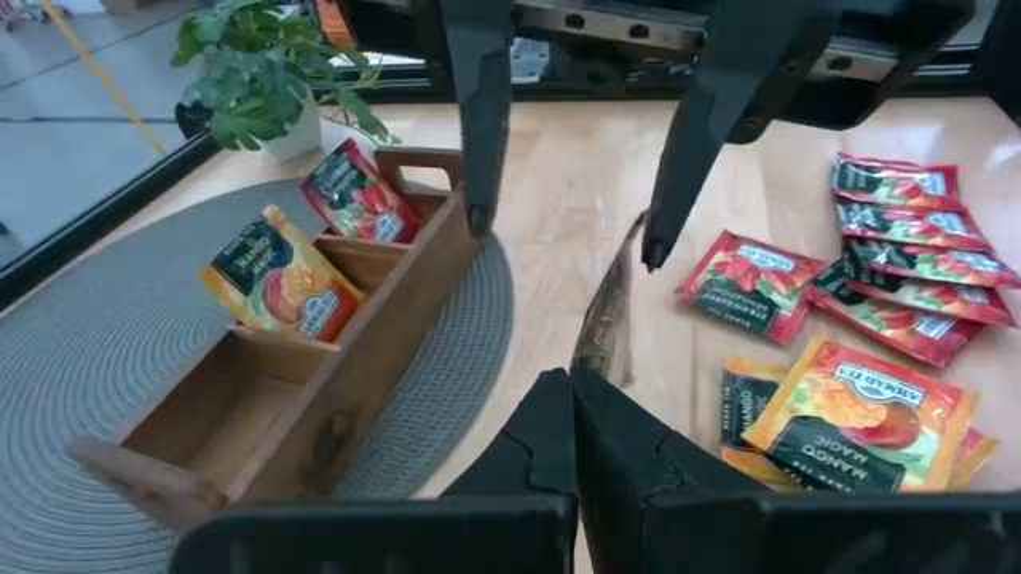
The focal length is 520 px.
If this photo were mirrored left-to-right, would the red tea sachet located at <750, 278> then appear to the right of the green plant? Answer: no
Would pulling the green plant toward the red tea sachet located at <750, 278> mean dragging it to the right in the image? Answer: yes
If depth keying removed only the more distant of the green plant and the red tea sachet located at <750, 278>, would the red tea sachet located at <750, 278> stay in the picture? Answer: yes
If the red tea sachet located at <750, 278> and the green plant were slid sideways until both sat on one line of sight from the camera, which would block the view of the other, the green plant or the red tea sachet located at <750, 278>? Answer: the red tea sachet
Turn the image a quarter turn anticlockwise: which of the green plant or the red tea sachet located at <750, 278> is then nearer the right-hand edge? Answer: the red tea sachet
